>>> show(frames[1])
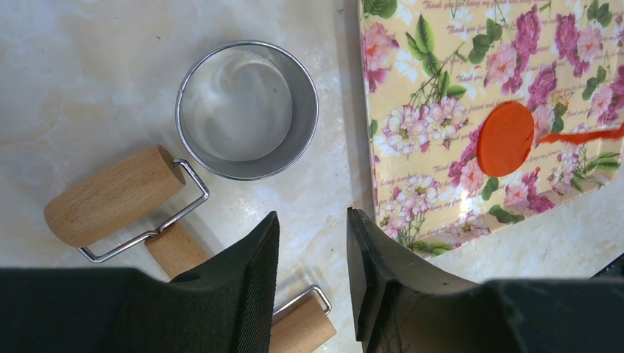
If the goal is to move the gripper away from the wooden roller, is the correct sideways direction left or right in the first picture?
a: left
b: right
b: right
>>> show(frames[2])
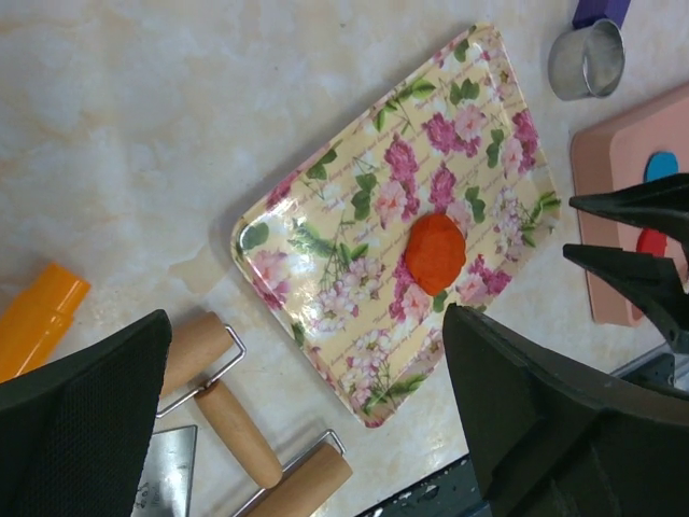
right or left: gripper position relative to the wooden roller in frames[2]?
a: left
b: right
b: right
